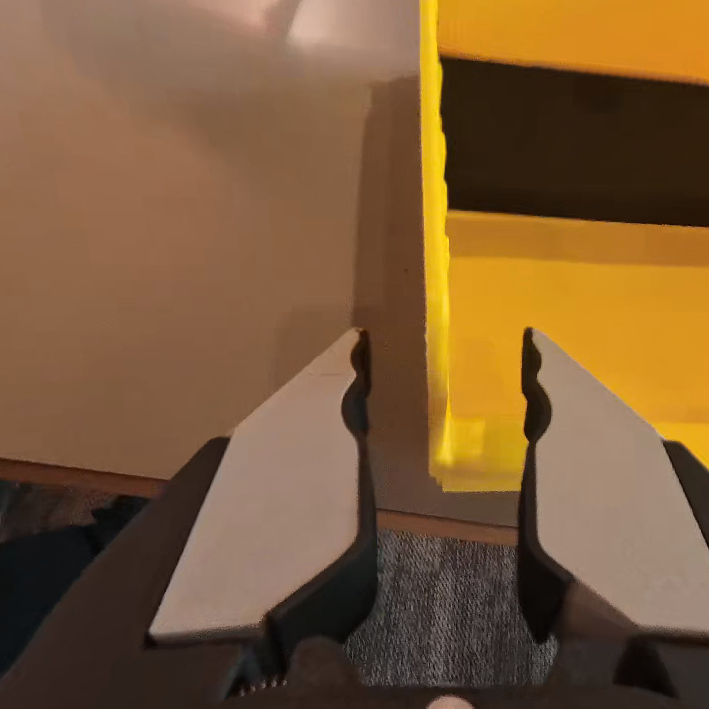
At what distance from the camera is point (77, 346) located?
231mm

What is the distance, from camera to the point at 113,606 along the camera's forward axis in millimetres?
70

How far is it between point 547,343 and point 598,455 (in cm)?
4.1

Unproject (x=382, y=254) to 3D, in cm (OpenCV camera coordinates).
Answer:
(1.7, -4.8, 25.0)

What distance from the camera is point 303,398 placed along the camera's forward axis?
0.351 feet

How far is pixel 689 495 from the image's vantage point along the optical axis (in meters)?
0.07

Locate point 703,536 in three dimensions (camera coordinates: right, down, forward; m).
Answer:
(0.052, 0.027, 0.064)

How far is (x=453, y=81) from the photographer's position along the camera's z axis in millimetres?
199

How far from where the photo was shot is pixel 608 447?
8.3cm

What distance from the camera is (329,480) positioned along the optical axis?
0.09m

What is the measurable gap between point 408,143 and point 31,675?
0.936 ft

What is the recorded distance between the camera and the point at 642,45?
29.2cm

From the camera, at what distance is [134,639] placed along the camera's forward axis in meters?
0.07

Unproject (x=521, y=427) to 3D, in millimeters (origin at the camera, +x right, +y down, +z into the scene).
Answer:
(51, 22, 143)
